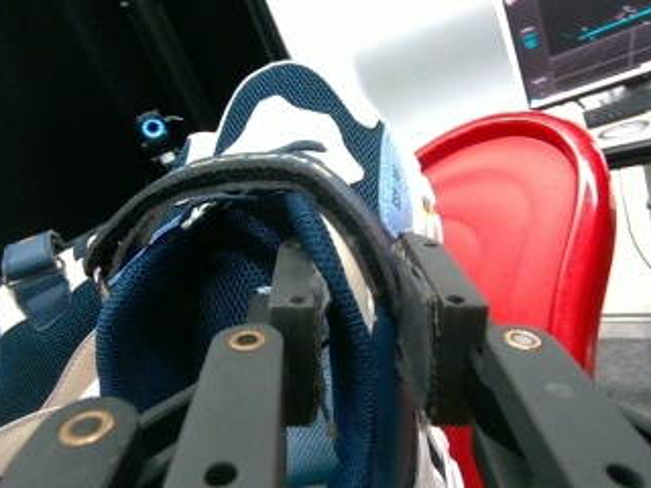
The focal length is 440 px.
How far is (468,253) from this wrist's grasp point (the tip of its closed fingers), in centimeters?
12.9

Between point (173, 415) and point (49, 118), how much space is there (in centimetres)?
128.1

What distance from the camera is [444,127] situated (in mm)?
1571

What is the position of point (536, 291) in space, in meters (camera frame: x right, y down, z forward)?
(0.090, 0.020, 0.189)

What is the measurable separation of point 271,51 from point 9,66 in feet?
2.568

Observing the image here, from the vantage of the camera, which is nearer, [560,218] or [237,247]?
[237,247]

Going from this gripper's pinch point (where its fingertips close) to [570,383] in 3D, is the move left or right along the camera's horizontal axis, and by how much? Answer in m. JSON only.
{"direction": "right", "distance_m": 0.028}

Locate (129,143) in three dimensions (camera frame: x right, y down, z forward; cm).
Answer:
(-56.8, -29.1, 126.7)

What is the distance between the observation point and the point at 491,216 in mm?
226

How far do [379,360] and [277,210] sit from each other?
4.9cm

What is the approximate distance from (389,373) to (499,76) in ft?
5.001

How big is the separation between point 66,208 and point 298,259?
3.986 feet

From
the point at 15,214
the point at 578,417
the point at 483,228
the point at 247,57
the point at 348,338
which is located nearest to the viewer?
the point at 578,417

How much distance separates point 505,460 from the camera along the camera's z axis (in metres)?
0.067

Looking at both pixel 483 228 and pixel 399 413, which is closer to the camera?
pixel 399 413

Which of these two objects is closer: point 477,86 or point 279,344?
point 279,344

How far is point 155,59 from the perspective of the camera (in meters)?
1.331

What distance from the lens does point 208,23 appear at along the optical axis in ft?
4.660

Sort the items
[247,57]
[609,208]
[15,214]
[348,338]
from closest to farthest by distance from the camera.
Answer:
[348,338], [609,208], [15,214], [247,57]

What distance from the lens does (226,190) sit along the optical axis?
0.107m

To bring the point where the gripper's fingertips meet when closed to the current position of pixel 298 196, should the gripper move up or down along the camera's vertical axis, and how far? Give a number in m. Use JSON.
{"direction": "up", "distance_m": 0.018}

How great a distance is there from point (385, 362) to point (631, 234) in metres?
2.055

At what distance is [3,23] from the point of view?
1.036 m

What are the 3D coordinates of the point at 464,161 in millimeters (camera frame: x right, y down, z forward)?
(80, -48, 256)

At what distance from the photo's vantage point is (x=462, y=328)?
7.9cm

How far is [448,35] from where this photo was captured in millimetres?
1411

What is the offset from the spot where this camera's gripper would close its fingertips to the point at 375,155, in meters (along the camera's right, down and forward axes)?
(0.009, -0.036, 0.037)
